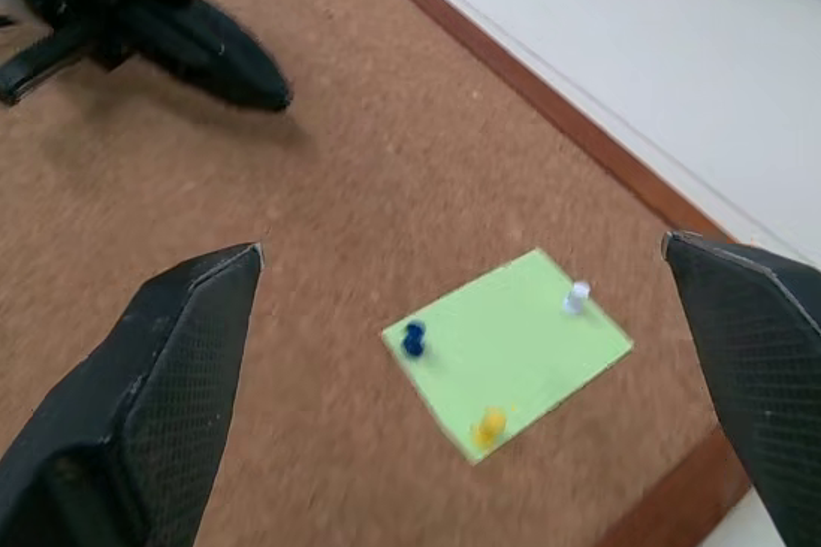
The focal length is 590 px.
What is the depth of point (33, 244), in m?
0.207
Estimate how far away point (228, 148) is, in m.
0.245
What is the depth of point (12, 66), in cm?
21.4
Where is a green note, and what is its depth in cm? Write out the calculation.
Location: (507, 348)
Endpoints: (467, 285), (552, 407)
Span in pixels = sqrt((552 - 467)**2 + (407 - 285)**2) = 149 px
Real span ~ 5.1 cm
Depth = focal length * real span / span in pixels = 590 * 5.1 / 149 = 20.2 cm
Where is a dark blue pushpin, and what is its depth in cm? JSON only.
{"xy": [413, 345], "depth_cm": 19.2}
